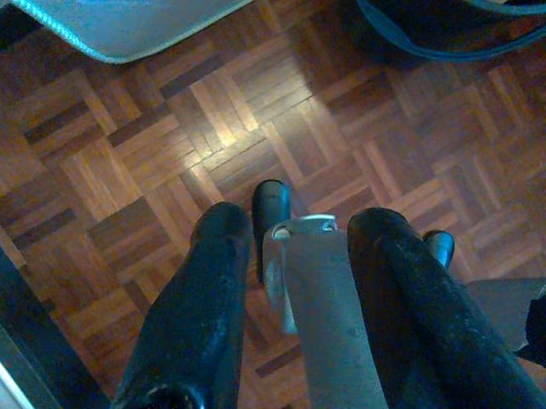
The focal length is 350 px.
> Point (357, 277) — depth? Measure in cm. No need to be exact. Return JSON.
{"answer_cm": 9}
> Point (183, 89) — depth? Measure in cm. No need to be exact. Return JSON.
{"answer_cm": 61}
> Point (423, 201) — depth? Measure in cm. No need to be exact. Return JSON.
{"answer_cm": 65}
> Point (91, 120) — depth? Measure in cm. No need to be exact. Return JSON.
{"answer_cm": 61}
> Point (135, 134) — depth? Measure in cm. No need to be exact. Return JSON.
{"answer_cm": 61}
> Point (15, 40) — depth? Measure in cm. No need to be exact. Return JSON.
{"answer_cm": 59}
